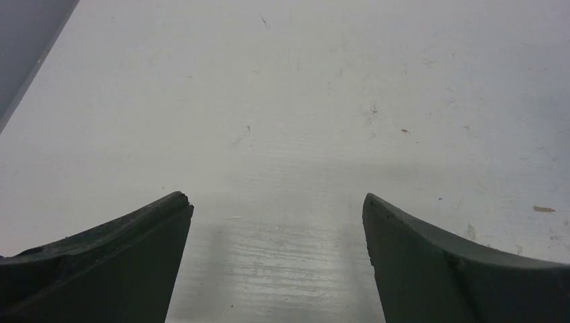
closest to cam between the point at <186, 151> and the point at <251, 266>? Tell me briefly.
Going with the point at <251, 266>.
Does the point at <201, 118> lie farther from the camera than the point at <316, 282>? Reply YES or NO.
YES.
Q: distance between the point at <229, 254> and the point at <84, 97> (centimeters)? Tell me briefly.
Estimated: 17.9 centimetres.
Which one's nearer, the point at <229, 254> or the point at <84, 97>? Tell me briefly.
The point at <229, 254>, by the look of it.
